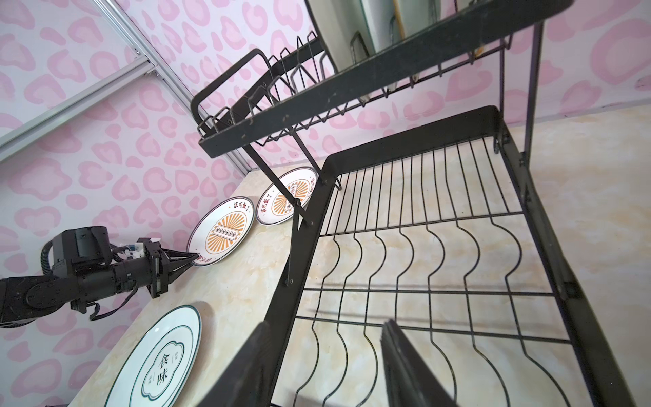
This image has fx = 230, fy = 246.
As for point 224,173 and the green-ringed emblem plate @ 161,363, the farther away is point 224,173.
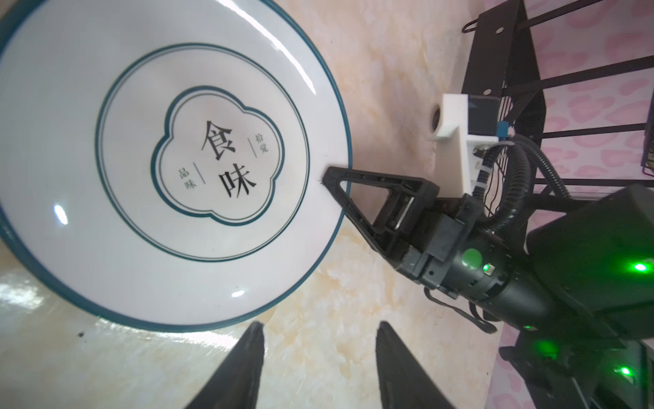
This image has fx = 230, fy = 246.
As for point 468,329 and the plate @ 70,142, the farther away is point 468,329.
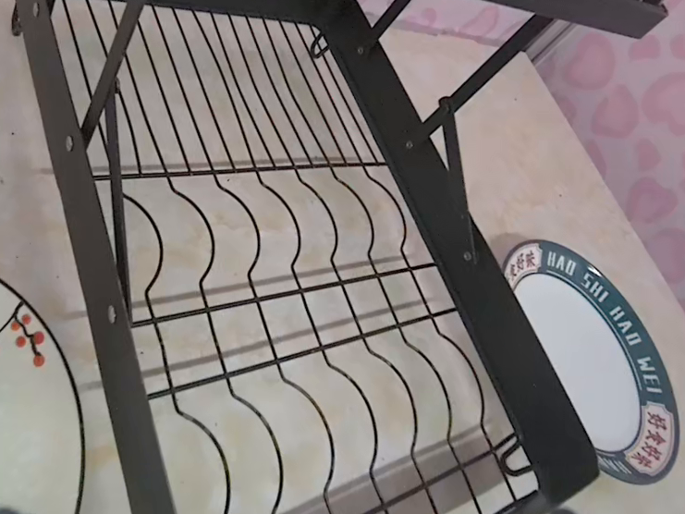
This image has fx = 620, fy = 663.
As for point 285,458 and point 418,146, the farther away is point 418,146.
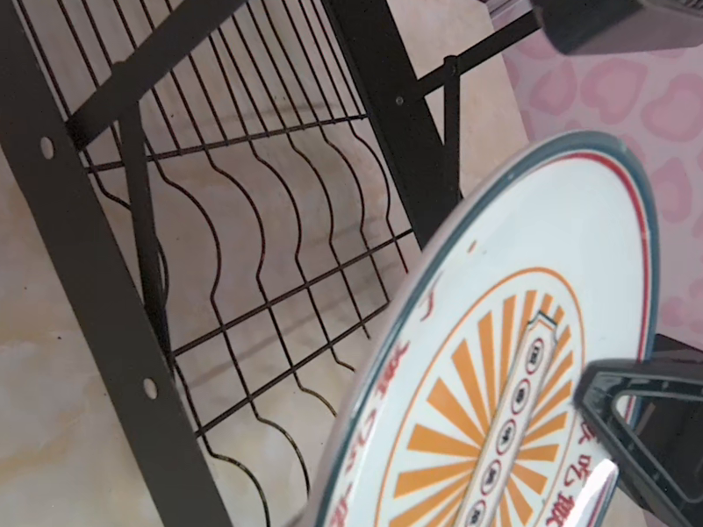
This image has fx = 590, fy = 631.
As for point 68,289 and the orange-sunburst plate @ 470,408, the farther away is point 68,289.
